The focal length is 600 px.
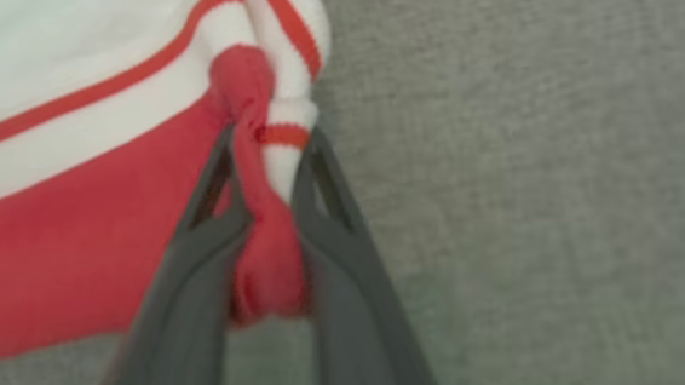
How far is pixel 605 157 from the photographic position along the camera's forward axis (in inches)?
4.98

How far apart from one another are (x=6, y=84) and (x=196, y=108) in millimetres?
45

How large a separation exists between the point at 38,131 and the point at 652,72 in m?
0.133

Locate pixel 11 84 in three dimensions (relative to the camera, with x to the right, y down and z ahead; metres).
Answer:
(-0.073, -0.024, 0.122)

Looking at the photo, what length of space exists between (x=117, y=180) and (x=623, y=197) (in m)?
0.104

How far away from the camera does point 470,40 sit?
132 mm

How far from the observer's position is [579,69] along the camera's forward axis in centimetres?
12.9

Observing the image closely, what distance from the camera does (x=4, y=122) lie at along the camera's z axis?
0.122 meters

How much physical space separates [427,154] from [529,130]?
0.022 m

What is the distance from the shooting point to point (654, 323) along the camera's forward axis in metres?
0.123

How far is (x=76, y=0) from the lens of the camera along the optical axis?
122 millimetres

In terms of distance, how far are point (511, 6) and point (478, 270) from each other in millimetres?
58

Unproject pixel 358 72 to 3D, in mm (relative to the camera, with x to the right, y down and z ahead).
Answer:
(4, -27, 132)

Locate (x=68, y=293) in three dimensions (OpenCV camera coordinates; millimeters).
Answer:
(-58, 22, 124)

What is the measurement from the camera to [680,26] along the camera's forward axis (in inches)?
5.07

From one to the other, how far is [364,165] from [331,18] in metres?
0.035

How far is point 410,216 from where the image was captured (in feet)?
0.422

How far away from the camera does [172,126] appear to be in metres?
0.119
